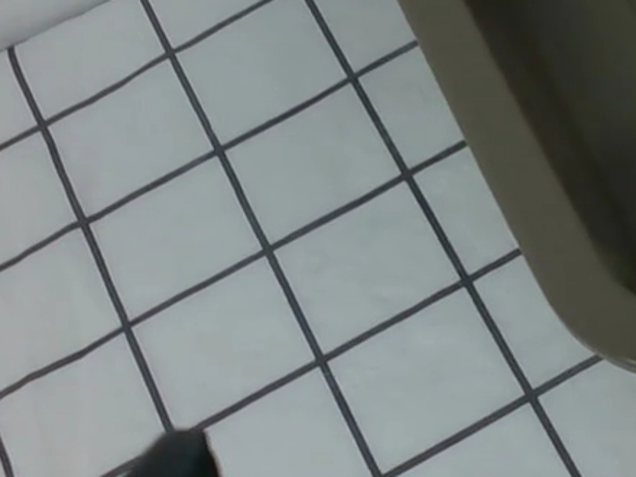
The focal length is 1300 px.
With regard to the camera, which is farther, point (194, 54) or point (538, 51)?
point (194, 54)

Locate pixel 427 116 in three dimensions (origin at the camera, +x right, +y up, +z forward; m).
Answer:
(0.033, 0.037, 0.397)

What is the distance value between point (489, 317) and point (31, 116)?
0.555 feet

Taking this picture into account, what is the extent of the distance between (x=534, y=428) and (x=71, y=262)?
0.15 metres

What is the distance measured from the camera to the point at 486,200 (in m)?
0.38

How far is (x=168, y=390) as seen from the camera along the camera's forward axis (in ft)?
1.27

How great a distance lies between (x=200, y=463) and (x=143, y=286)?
298mm

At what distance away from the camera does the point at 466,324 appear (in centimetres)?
37.0

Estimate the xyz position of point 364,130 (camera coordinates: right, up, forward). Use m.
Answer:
(0.014, 0.033, 0.402)

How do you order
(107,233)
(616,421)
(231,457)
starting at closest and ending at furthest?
(616,421) → (231,457) → (107,233)

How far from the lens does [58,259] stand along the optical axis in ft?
1.36

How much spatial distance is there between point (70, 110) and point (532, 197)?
20.0 cm

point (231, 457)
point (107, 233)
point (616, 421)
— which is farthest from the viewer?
point (107, 233)

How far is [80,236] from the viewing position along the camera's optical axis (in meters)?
0.41

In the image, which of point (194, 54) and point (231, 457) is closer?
point (231, 457)

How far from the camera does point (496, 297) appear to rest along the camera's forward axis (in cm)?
37.0

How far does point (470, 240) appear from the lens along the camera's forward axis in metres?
0.38

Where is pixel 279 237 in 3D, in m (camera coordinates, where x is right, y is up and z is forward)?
(-0.011, 0.000, 0.396)

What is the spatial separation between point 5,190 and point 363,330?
5.14 inches

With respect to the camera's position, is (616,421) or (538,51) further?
(538,51)

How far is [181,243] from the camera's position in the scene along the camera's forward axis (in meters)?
0.40

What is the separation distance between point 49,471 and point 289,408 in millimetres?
73

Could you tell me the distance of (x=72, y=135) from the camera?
429 mm
